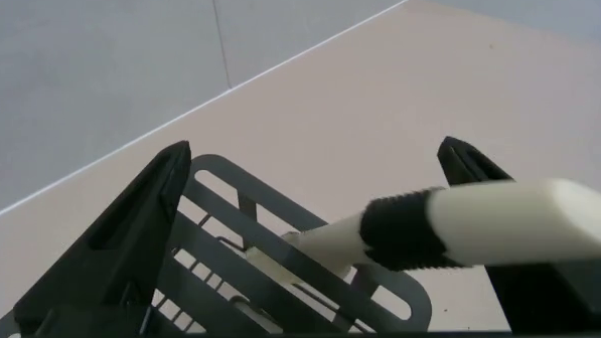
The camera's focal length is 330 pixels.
the spot at (100, 263) camera distance: 71mm
the spot at (78, 299) distance to camera: 64mm
the spot at (111, 304) depth estimate: 68mm
